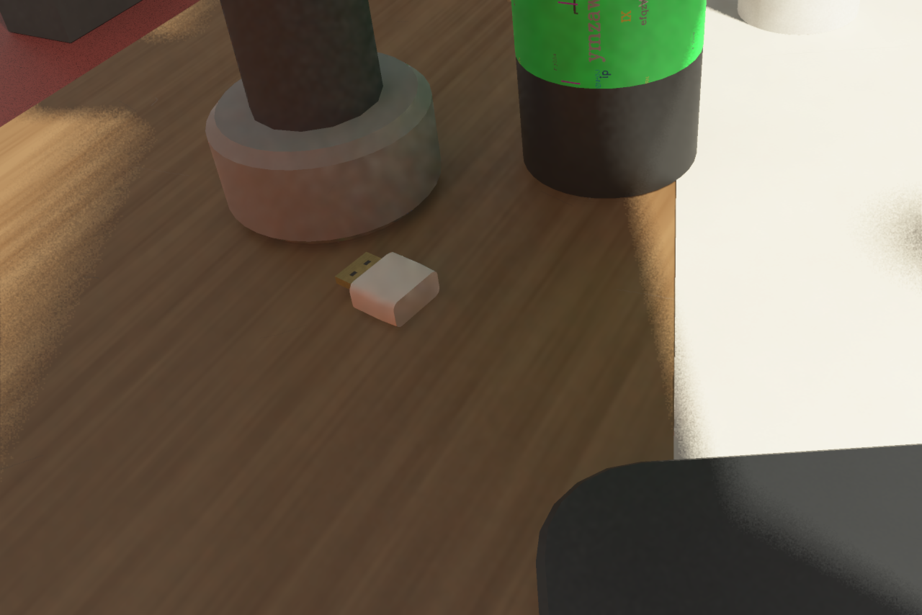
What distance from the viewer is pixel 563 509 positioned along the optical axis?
21.4 cm

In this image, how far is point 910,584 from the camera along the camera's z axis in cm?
19.2

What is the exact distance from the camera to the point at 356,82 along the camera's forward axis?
0.988 ft

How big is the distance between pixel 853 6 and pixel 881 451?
9.38 inches

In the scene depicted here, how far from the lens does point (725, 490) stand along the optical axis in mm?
214

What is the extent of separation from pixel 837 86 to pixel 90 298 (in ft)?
0.889

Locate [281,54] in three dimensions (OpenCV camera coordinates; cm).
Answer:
(-5.3, -7.4, 28.7)

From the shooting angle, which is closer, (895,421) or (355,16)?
(895,421)

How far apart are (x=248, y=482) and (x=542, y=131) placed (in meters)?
0.146

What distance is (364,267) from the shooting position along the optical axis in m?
0.294

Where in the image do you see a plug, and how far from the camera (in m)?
(389,286), 0.281 m

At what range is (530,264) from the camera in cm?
29.8

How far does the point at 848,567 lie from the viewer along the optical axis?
0.196m

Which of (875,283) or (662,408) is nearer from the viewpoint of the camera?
(662,408)

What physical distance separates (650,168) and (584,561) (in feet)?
0.494

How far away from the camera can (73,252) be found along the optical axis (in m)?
0.329

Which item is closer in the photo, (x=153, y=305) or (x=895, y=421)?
(x=895, y=421)

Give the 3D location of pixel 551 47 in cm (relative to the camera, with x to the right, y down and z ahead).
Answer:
(2.7, -7.8, 29.1)
